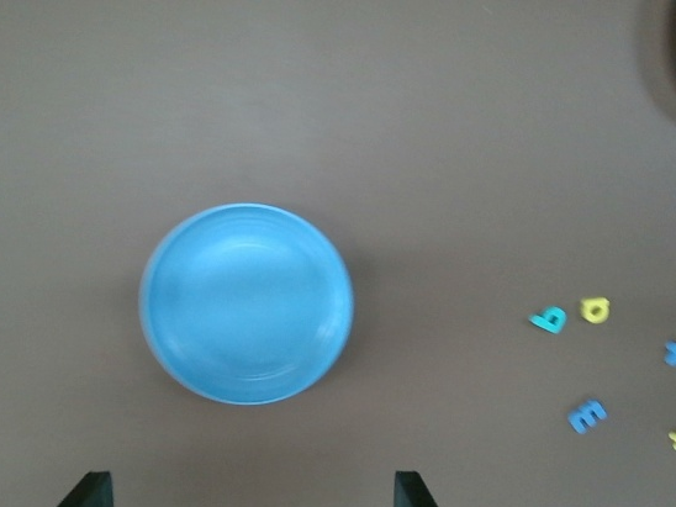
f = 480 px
Question: What's the along-axis gap between the gripper tips and the blue plate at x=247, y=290? Report lengths in mm.
Answer: 310 millimetres

Question: From the jaws, how far left or right is the blue plate? Report lengths in mm.
Answer: left by 27 millimetres

